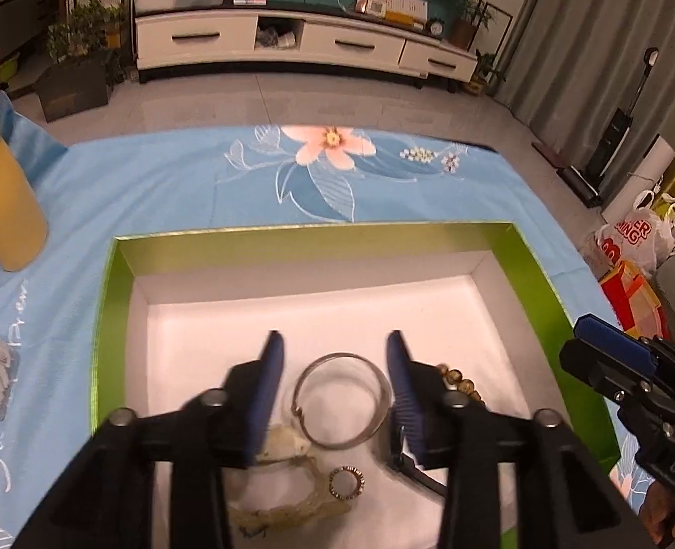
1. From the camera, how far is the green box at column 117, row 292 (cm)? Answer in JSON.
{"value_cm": 13.8}
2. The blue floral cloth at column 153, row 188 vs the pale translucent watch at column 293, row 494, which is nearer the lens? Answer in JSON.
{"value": "pale translucent watch"}
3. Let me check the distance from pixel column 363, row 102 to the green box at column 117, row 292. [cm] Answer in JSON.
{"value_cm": 161.3}
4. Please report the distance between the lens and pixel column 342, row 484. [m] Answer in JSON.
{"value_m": 0.158}
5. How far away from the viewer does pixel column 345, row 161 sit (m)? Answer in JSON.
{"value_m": 0.341}
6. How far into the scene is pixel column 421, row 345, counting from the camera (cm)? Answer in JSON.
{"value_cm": 22.8}
